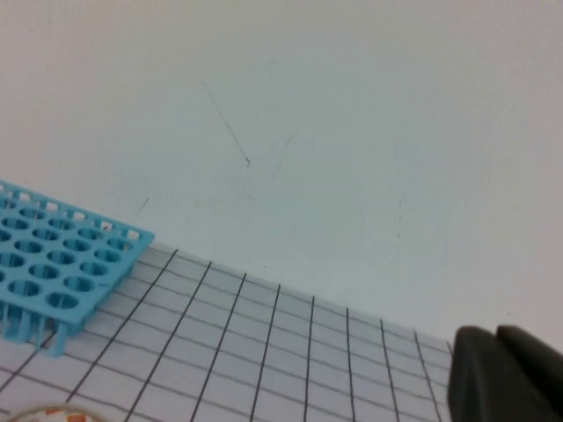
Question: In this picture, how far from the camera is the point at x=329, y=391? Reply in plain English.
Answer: The z-distance from the camera to the point at x=329, y=391 is 543mm.

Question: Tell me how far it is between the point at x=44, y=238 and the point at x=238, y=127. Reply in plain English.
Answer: distance from the point at x=44, y=238 to the point at x=238, y=127 is roughly 249mm

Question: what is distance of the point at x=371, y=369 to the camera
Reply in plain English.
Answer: The distance between the camera and the point at x=371, y=369 comes out to 605mm.

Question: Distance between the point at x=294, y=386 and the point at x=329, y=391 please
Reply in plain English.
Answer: The point at x=294, y=386 and the point at x=329, y=391 are 39mm apart.

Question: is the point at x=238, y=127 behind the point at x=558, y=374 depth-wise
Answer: yes

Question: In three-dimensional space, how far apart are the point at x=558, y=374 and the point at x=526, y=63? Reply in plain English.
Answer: Going straight from the point at x=558, y=374 to the point at x=526, y=63 covers 580mm.

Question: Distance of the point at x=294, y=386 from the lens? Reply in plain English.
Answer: The image puts the point at x=294, y=386 at a depth of 532mm.

